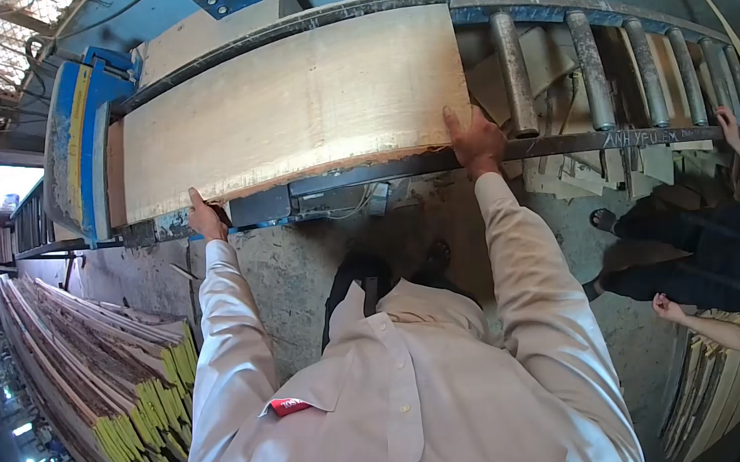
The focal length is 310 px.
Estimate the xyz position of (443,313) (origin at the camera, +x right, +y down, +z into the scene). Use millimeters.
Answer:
(124, 143, 502)

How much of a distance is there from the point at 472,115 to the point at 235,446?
60.0 cm

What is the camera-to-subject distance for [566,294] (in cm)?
33.2

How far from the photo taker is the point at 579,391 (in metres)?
0.221

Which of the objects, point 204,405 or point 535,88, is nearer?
point 204,405

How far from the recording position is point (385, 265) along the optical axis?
138.3 cm

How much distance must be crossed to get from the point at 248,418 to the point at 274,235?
1.380m

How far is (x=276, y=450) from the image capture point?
0.215 meters

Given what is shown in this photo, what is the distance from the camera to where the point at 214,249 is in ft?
1.781

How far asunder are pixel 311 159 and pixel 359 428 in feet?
1.569

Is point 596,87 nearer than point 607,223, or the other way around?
point 596,87

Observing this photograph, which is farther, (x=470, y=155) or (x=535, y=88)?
(x=535, y=88)

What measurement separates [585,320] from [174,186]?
860mm

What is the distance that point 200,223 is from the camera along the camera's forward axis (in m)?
0.595

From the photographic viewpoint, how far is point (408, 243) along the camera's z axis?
1.431m

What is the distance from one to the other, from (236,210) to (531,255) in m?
0.594

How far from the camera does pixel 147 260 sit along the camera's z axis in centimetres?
180.2

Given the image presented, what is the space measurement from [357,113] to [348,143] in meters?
0.061

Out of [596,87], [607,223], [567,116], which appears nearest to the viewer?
[596,87]

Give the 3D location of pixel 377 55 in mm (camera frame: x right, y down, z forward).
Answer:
(6, -345, 530)

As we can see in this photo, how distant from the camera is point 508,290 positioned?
0.394m

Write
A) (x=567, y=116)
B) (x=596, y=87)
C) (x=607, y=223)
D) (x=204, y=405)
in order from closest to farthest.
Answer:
(x=204, y=405) < (x=596, y=87) < (x=567, y=116) < (x=607, y=223)

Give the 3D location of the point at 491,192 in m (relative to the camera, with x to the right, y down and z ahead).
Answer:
(0.200, -0.064, 0.475)
